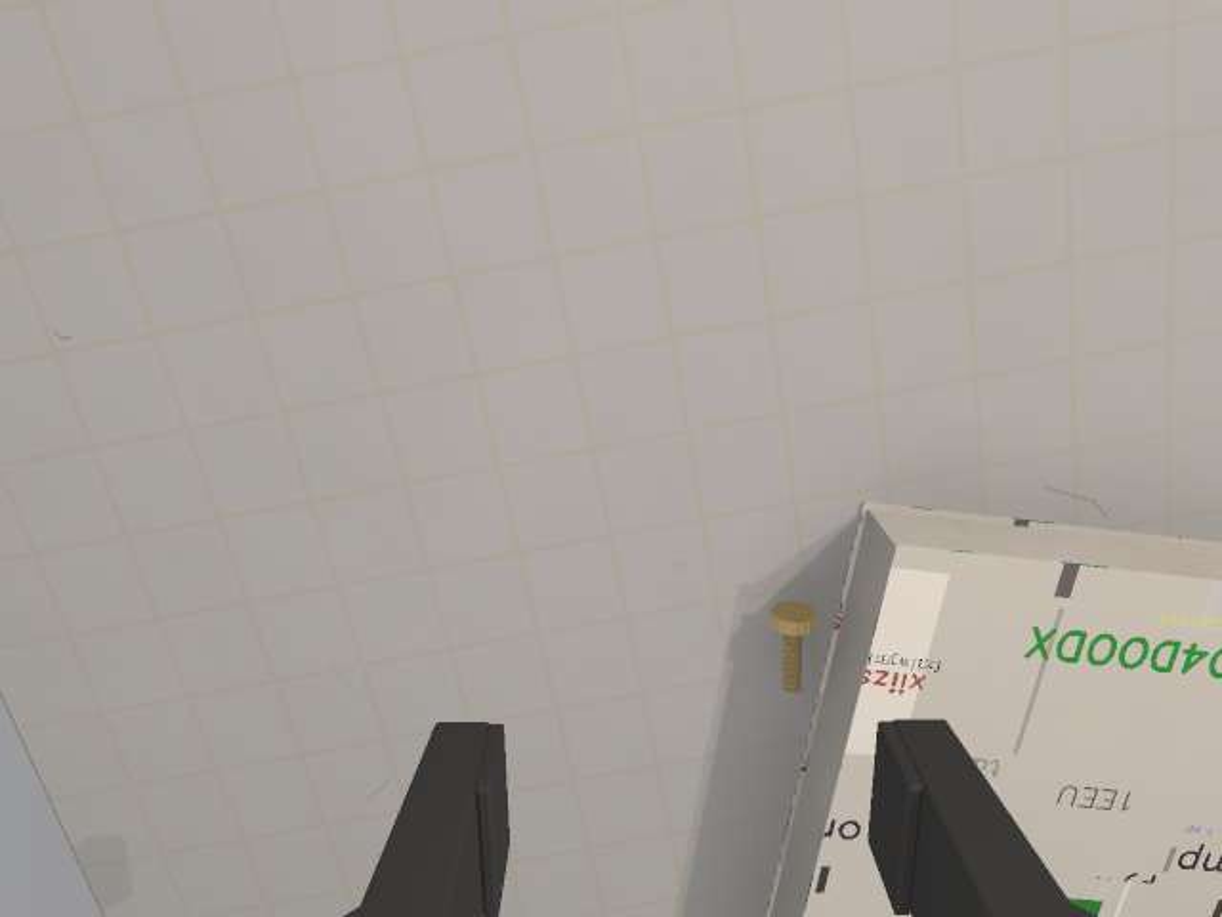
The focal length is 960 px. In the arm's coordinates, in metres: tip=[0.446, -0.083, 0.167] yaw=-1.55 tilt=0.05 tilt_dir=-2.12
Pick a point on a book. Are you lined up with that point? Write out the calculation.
Book: pixel (1033, 698)
Going straight down, the gripper lands at: (631, 448)
Offset right in the picture ~ 0.115 m
Offset up in the picture ~ -0.068 m
Picture right, in the arm's axes = (cos(yaw), sin(yaw)) = (cos(-1.55), sin(-1.55)) = (0.021, -1.000)
Picture up, in the arm's axes = (-sin(yaw), cos(yaw)) = (1.000, 0.021)
Move = offset right * picture right + offset up * picture up = 0.115 * (0.021, -1.000) + (-0.068) * (1.000, 0.021) = (-0.066, -0.116) m
Target = tip + move = (0.446, -0.083) + (-0.066, -0.116) = (0.380, -0.199) m
Length of the move = sqrt((-0.066)**2 + (-0.116)**2) = 0.133 m
Lined up (within 0.02 m)? 0.133 >= 0.02, so no
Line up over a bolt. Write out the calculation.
Bolt: pixel (793, 627)
Going straight down, the gripper lands at: (631, 448)
Offset right in the picture ~ 0.047 m
Offset up in the picture ~ -0.054 m
Picture right, in the arm's axes = (cos(yaw), sin(yaw)) = (cos(-1.55), sin(-1.55)) = (0.021, -1.000)
Picture up, in the arm's axes = (-sin(yaw), cos(yaw)) = (1.000, 0.021)
Move = offset right * picture right + offset up * picture up = 0.047 * (0.021, -1.000) + (-0.054) * (1.000, 0.021) = (-0.053, -0.048) m
Target = tip + move = (0.446, -0.083) + (-0.053, -0.048) = (0.393, -0.131) m
Length of the move = sqrt((-0.053)**2 + (-0.048)**2) = 0.072 m
Lined up to begin with (within 0.02 m)? 0.072 >= 0.02, so no
